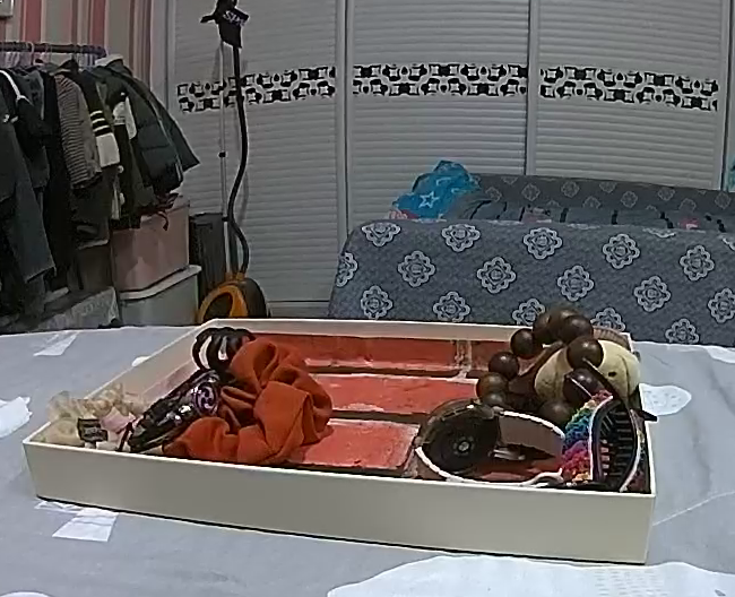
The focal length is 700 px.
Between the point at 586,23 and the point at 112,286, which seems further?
the point at 586,23

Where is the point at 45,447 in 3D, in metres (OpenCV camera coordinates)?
(-0.178, 0.071, 0.347)

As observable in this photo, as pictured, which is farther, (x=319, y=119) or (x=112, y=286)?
(x=319, y=119)

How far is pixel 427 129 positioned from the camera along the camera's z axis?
11.426ft

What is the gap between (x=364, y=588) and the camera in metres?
0.26

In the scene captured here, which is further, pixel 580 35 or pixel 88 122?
pixel 580 35

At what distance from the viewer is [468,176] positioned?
310.3cm

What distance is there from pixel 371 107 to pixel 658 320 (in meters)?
2.37

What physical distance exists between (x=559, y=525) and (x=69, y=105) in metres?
2.33

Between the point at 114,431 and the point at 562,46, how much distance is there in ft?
10.96

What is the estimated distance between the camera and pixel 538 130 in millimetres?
3369

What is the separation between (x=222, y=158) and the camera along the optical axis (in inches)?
144.81

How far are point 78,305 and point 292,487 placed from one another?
242.5 centimetres

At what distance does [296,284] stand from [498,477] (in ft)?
11.31

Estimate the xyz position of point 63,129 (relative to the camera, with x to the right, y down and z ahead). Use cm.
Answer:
(-102.2, -59.7, 214.2)

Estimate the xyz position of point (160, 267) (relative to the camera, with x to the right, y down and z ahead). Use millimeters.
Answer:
(-937, -166, 3066)

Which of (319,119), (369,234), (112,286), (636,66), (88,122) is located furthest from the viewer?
(319,119)

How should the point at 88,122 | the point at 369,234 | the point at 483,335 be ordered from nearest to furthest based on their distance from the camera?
the point at 483,335 → the point at 369,234 → the point at 88,122

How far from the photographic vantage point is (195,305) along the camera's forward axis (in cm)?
335.0

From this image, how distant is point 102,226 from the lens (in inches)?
93.76

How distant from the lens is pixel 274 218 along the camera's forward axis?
3717mm

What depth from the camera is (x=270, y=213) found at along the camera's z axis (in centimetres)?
371.8

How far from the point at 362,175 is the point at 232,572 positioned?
3.40 m
